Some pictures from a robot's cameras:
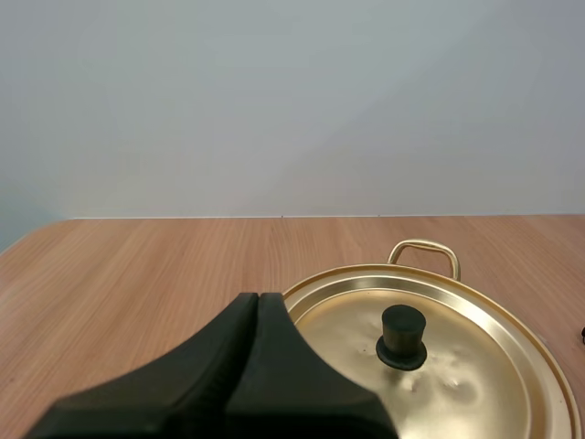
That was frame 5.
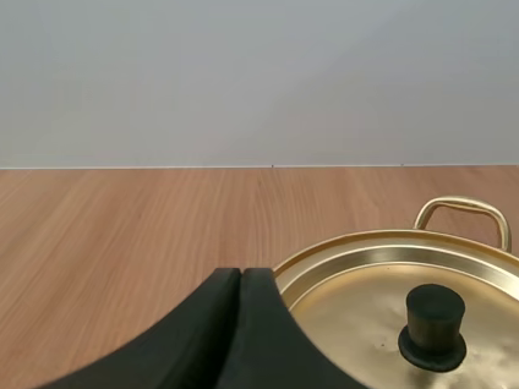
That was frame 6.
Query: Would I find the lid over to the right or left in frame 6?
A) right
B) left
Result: A
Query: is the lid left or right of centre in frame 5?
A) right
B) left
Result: A
